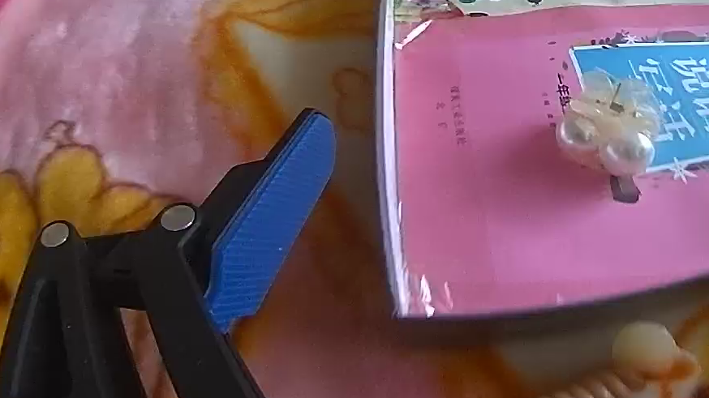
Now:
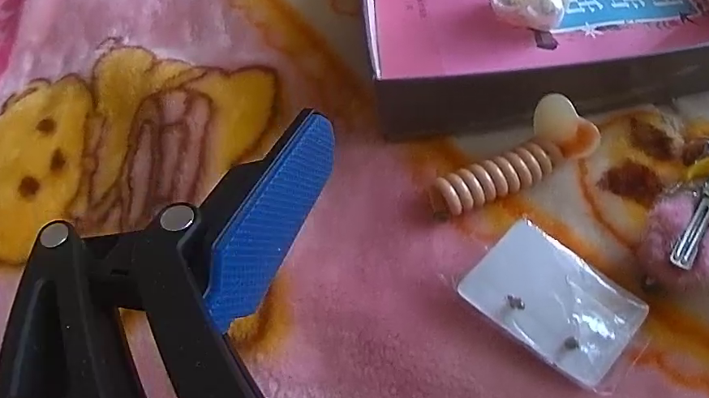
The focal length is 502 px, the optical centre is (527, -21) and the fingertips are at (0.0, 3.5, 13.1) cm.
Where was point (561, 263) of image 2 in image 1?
out of view
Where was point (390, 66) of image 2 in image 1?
[415, 231]
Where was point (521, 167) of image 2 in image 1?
out of view
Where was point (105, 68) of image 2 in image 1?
[48, 178]
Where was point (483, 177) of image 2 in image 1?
out of view
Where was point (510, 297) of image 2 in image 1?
out of view
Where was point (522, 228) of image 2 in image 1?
out of view
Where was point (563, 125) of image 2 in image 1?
[652, 356]
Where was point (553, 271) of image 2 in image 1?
out of view
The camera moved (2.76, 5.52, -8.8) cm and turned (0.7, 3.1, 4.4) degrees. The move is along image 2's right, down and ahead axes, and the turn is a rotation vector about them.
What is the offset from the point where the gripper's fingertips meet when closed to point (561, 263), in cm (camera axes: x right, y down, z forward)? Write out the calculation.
Same point in image 1: out of view, so can't triangulate
Depth ≈ 16.7 cm
Right of the camera ≈ 1.3 cm
Down from the camera ≈ 10.7 cm
From the fingertips = (right, down, depth) − fingertips = (1.3, 10.7, 16.7) − (0.0, 3.5, 13.1) = (1.3, 7.2, 3.6) cm
Would closing now pinch that exact spot? no
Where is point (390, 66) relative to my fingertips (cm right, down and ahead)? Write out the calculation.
Same point in image 1: (415, 231)
Lens distortion: too large to triangulate
Depth ≈ 25.9 cm
Right of the camera ≈ -7.3 cm
Down from the camera ≈ 4.6 cm
From the fingertips = (right, down, depth) − fingertips = (-7.3, 4.6, 25.9) − (0.0, 3.5, 13.1) = (-7.3, 1.1, 12.8) cm
Would closing now pinch that exact spot? no
